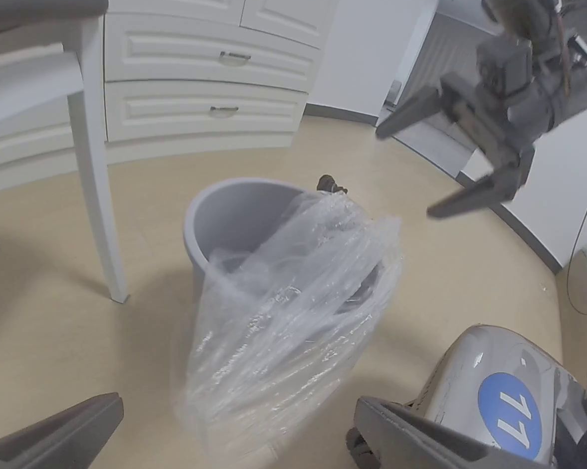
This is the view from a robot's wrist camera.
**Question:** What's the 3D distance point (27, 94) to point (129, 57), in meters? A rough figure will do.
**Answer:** About 0.61 m.

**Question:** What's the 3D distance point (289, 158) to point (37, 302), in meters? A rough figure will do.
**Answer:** About 1.02 m.

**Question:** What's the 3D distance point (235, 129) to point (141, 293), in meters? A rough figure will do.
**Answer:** About 0.74 m.

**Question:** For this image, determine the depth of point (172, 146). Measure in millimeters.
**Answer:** About 819 mm.

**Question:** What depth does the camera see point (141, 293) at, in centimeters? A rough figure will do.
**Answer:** That's 41 cm.

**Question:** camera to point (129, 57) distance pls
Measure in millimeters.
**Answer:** 538 mm.

